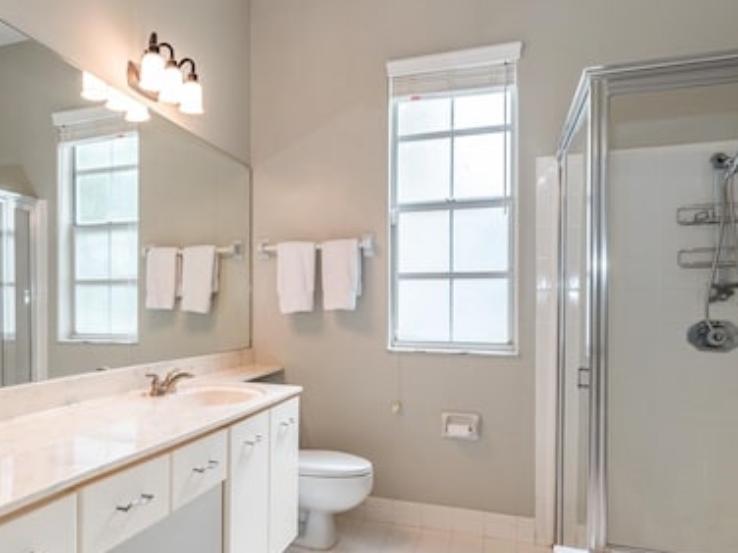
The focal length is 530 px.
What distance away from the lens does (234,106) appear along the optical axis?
289 cm

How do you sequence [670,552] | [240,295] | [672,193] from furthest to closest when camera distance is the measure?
1. [240,295]
2. [672,193]
3. [670,552]

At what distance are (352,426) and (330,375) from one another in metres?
0.30

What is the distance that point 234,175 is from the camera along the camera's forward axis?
2892 millimetres

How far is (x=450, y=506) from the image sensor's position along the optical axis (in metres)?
2.77

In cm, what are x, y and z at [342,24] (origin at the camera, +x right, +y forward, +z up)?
(-18, 304, 137)

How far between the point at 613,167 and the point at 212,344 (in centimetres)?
188

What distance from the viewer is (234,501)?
161cm

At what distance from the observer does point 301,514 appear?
8.19ft

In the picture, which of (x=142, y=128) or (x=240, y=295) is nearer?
(x=142, y=128)

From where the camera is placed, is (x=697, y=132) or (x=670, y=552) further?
(x=697, y=132)

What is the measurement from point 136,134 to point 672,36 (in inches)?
94.8

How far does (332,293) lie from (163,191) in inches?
40.1

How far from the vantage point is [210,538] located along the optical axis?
5.15ft

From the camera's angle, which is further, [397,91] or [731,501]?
[397,91]

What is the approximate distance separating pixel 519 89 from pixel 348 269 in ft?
3.93

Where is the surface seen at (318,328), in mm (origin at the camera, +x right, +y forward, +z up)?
(-296, 2938, -294)

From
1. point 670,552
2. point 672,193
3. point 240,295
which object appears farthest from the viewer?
point 240,295

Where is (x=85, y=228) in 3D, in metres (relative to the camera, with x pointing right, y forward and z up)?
(-1.01, 1.76, 0.17)

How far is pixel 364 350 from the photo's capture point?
114 inches

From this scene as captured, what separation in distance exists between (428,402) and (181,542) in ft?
5.03

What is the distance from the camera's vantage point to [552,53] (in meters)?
2.84

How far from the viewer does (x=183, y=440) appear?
130 centimetres
